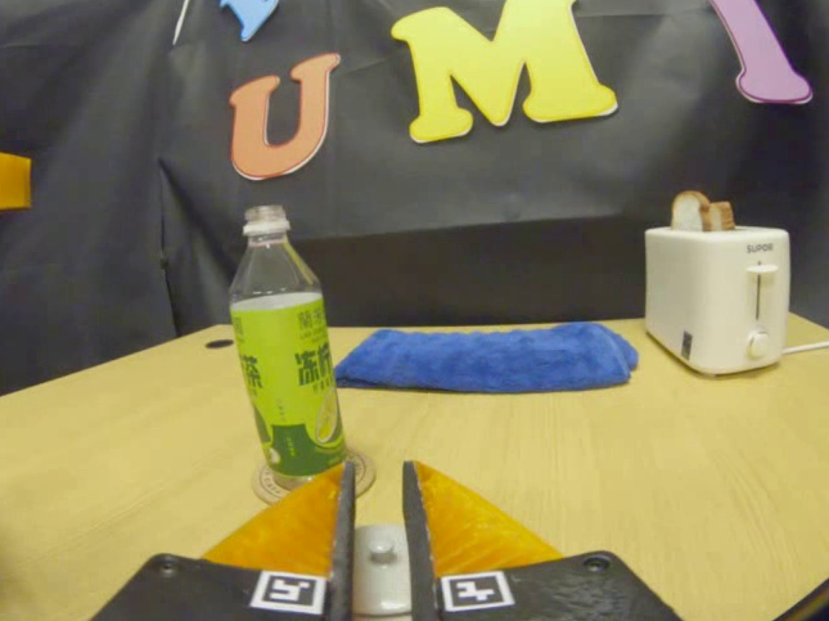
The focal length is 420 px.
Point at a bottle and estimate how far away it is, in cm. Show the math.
Position in the image: (276, 297)
Edge pixels: (238, 353), (327, 338)
Size in pixels = √((327 − 238)² + (353 − 338)²) = 90 px
True size ≈ 5.7 cm
Distance from the camera = focal length × true size / size in pixels = 420 × 5.7 / 90 = 26.6 cm
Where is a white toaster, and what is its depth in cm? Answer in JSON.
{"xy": [716, 271], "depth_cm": 28.5}
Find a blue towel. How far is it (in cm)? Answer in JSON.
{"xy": [573, 355], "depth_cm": 41.3}
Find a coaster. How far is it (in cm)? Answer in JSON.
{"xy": [265, 484], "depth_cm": 27.0}
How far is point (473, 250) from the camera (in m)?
0.631
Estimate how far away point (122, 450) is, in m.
0.332
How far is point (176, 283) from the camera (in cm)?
103.3
